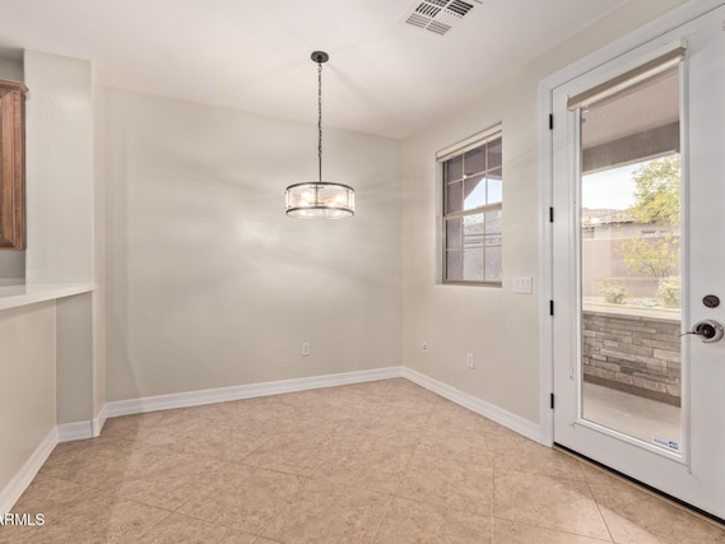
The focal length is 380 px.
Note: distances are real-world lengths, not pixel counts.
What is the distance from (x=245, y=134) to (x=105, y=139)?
1200 mm

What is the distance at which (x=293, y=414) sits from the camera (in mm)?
3368

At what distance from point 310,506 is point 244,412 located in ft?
5.20

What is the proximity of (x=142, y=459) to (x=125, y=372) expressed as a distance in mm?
1087

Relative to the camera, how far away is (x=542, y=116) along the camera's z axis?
9.19 ft

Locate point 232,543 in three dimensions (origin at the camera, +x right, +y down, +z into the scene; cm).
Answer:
(-60, 125, 176)

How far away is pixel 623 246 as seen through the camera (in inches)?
90.9

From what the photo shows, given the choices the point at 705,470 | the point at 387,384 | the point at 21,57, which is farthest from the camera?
the point at 387,384

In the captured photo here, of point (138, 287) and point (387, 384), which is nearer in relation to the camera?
point (138, 287)

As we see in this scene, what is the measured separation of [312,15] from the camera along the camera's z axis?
2.43 meters

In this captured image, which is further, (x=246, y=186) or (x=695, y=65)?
(x=246, y=186)

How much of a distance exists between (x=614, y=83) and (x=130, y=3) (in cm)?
296

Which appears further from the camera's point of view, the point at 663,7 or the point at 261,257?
the point at 261,257

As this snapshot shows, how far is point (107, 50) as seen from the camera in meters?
2.78

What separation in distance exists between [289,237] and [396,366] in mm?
1986

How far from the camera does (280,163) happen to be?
4.00 m

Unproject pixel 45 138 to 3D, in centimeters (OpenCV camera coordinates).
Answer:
(-234, -99, 282)

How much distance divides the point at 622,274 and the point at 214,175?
3439 mm

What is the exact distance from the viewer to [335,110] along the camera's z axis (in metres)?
3.83

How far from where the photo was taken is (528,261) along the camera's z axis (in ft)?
9.67

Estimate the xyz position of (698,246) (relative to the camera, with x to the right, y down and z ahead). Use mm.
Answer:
(1711, -129, 1955)

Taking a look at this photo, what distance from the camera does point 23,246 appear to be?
276 centimetres

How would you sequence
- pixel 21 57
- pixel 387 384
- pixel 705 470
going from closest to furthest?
pixel 705 470 → pixel 21 57 → pixel 387 384
